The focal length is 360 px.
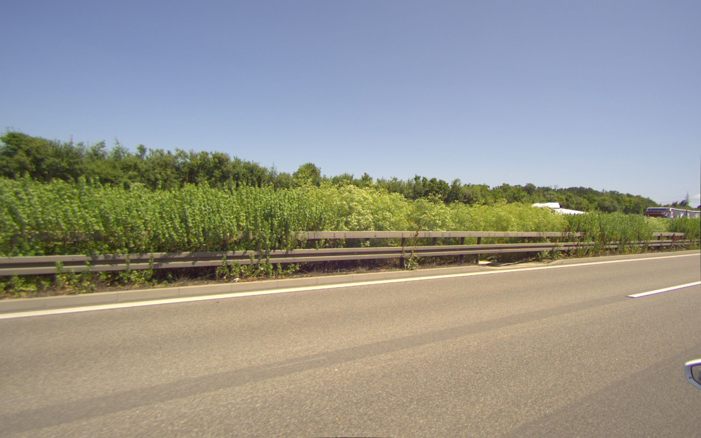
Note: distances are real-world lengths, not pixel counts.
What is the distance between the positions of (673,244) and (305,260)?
85.5 ft

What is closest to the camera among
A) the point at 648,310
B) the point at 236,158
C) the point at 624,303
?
the point at 648,310

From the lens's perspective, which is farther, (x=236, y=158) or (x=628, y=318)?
(x=236, y=158)

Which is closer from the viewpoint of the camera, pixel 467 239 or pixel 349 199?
pixel 349 199

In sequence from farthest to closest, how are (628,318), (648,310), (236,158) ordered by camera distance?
(236,158)
(648,310)
(628,318)

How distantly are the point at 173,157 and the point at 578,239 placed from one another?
30.0 meters

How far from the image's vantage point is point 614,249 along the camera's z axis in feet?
58.5

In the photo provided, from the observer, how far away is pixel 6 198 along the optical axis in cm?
625

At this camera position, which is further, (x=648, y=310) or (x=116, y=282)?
(x=116, y=282)

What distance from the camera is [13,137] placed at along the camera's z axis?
2538 centimetres

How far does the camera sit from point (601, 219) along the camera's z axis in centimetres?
1730

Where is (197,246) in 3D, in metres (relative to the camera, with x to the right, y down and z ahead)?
(-3.39, 0.53, 7.85)

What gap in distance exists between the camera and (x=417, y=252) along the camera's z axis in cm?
1029

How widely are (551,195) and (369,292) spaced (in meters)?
66.7

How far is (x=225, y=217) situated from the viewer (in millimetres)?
7829

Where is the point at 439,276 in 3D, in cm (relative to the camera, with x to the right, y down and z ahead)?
(233, 143, 971)

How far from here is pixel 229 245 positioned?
8115 mm

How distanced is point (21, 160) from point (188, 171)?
11.1m

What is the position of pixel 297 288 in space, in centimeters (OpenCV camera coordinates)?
(-118, 137, 762)

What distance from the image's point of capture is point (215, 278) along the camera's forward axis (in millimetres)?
7774

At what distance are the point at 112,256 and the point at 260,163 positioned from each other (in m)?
29.2

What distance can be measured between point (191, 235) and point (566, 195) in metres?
72.5

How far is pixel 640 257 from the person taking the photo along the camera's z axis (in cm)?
1682
